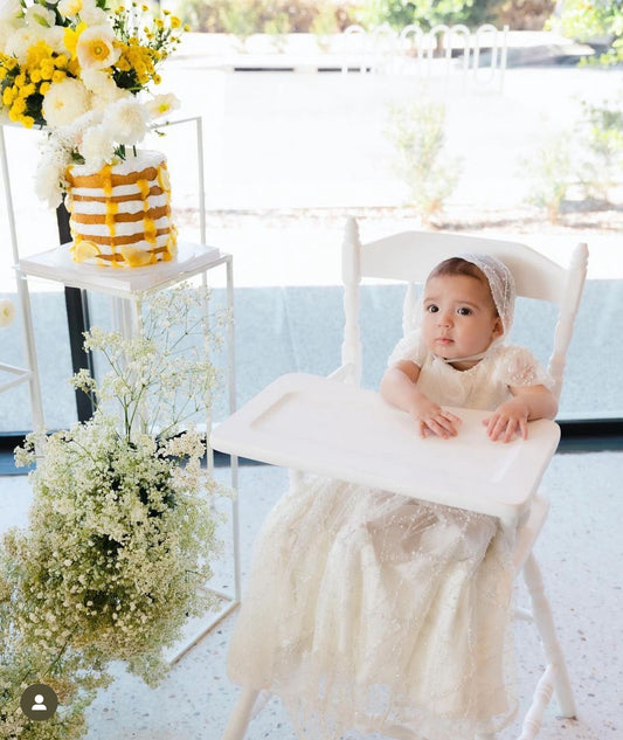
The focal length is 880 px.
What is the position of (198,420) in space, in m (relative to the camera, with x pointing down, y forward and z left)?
(0.16, 2.82, 0.36)

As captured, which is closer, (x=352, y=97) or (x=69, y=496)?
(x=69, y=496)

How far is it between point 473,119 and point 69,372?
4.75 ft

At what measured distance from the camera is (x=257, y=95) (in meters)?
2.33

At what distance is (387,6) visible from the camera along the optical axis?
229 cm

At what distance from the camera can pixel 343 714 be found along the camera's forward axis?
1.40 meters

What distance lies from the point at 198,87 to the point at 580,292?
1234 millimetres

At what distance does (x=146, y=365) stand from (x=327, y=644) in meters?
0.56

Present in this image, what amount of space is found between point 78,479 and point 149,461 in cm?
12

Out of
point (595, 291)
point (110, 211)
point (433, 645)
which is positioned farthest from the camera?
point (595, 291)

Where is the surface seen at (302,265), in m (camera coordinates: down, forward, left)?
(-0.32, 2.69, 0.03)

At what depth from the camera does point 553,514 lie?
7.90 feet

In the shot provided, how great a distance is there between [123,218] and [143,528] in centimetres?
55

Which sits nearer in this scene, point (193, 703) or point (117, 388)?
point (117, 388)

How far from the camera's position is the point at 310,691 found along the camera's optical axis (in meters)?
1.41

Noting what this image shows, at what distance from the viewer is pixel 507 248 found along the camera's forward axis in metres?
1.58

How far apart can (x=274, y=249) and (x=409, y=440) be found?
1.41 meters

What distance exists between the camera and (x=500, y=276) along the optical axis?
1.53m

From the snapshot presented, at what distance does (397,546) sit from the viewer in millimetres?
1396

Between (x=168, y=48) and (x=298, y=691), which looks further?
(x=168, y=48)

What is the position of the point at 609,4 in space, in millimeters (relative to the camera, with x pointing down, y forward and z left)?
(-994, 2395, -810)

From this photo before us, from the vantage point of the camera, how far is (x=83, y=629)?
59.6 inches

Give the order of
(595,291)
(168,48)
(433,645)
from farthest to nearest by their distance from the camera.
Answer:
1. (595,291)
2. (168,48)
3. (433,645)
